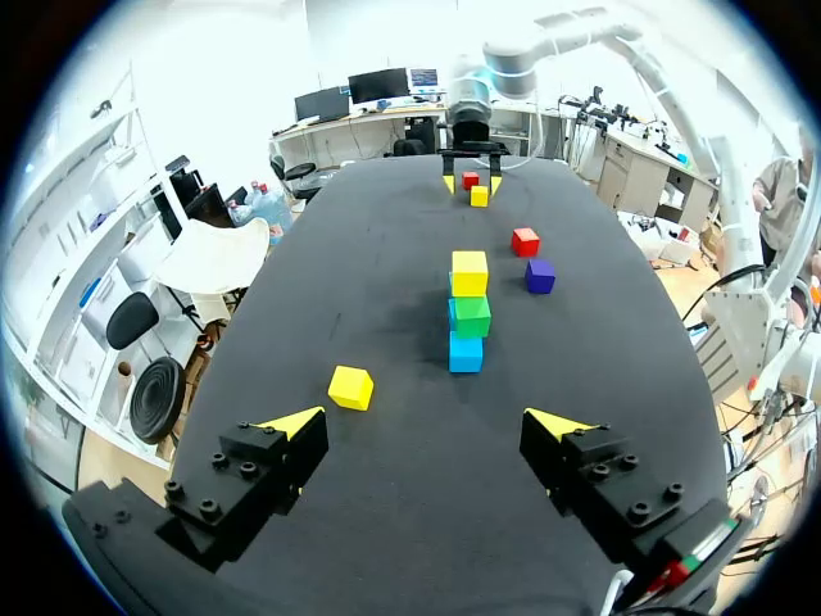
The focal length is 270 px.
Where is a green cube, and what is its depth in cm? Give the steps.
Position in the image: (471, 308)
Opposite edges: (472, 298), (473, 338)
Size in the image = √((473 − 472)² + (338 − 298)²) = 40 px
Physical size ≈ 3.7 cm
Depth = focal length × physical size ÷ size in the image = 270 × 3.7 ÷ 40 = 25.0 cm
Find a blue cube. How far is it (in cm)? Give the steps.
Position in the image: (466, 349)
Opposite edges: (449, 352), (482, 352)
Size in the image = 482 − 449 = 33 px
Physical size ≈ 3.1 cm
Depth = focal length × physical size ÷ size in the image = 270 × 3.1 ÷ 33 = 25.4 cm
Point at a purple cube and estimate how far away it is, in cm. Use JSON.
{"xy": [540, 275], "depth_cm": 30.3}
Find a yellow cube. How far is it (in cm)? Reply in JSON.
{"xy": [352, 384], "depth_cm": 23.2}
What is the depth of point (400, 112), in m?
1.872
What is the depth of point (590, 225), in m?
0.427
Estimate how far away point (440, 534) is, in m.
0.165
